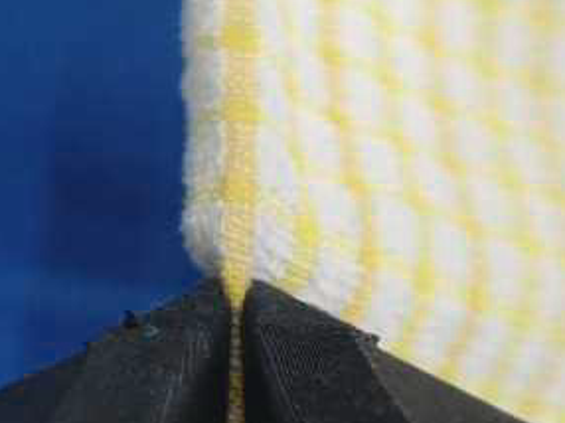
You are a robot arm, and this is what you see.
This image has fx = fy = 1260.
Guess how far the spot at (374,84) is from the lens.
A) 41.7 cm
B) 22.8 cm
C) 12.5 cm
B
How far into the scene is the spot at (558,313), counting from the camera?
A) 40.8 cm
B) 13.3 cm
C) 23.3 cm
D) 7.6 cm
C
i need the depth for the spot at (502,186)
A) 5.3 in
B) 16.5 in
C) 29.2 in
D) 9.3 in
D
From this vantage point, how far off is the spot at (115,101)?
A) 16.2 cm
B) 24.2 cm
B
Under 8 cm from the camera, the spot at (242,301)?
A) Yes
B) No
B
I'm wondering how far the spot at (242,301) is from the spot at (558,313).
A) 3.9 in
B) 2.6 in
A
